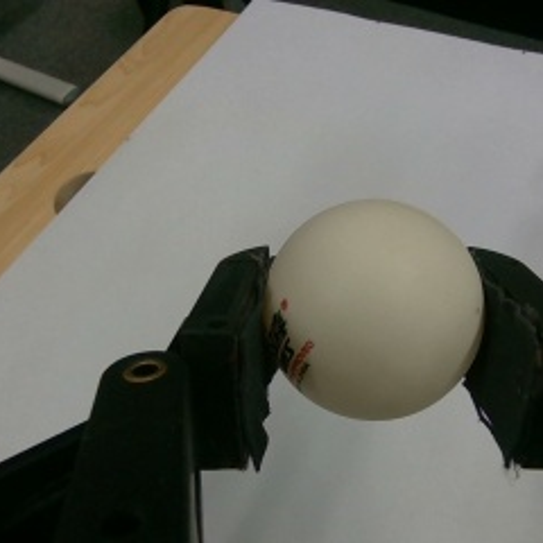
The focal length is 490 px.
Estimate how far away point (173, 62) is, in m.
0.457
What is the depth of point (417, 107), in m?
0.368
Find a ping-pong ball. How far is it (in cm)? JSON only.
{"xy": [376, 292], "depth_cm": 6.7}
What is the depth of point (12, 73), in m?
1.417
